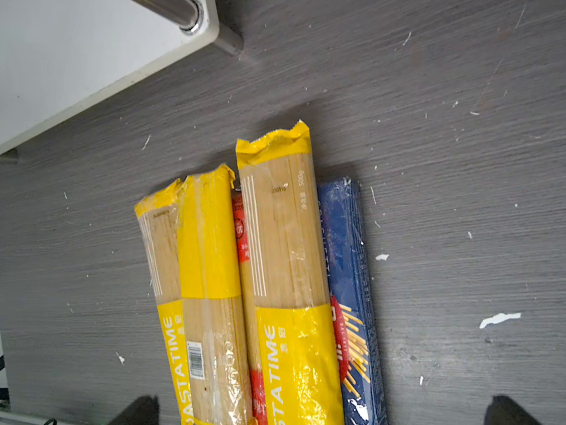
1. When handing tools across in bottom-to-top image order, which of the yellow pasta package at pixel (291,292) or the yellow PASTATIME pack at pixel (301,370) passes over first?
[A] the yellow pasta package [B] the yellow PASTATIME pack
B
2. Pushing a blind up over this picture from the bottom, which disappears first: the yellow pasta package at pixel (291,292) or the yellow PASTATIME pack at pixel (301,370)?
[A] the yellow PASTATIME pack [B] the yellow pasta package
A
